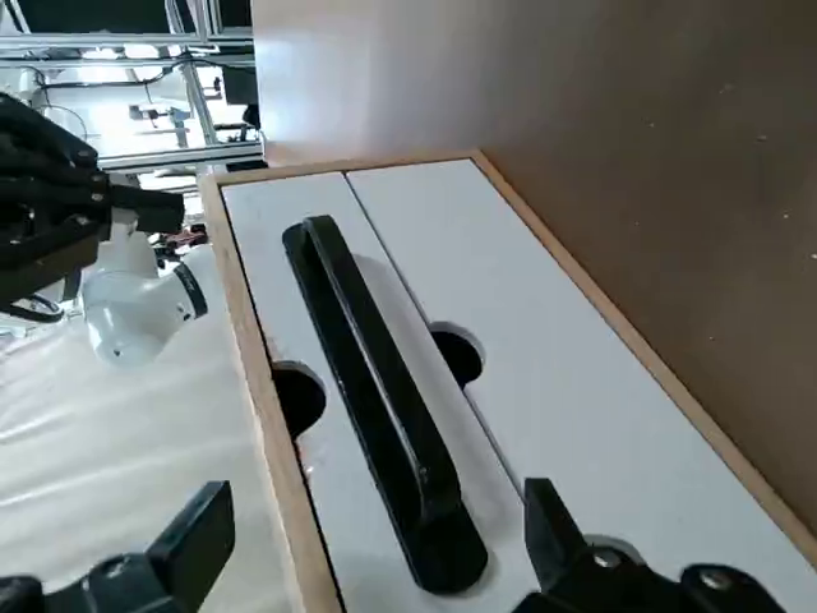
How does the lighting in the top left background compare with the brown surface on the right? Much brighter, partly overexposed
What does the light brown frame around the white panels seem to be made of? Wood
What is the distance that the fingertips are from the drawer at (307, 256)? 145 mm.
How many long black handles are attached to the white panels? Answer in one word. One
